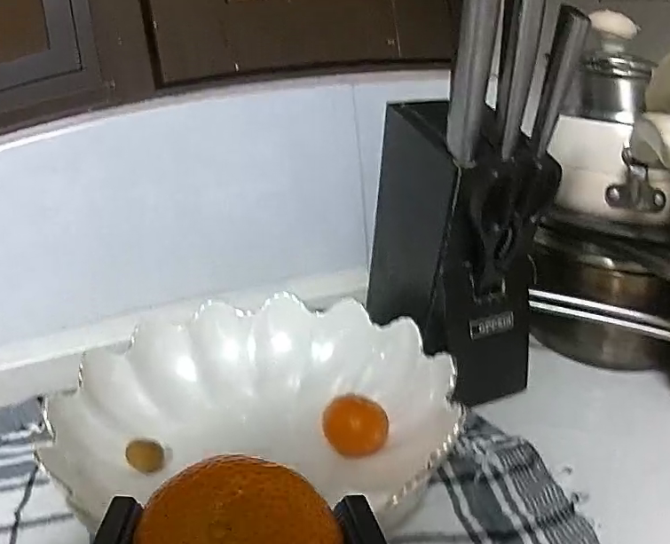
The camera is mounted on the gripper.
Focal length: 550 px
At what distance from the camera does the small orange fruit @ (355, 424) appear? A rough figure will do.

0.36 metres

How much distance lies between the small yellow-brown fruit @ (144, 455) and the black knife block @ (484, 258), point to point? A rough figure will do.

0.28 metres

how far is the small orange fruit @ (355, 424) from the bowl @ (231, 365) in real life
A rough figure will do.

0.14 metres

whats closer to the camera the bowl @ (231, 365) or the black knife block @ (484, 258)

the black knife block

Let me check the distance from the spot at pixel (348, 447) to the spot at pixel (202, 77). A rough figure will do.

0.38 metres

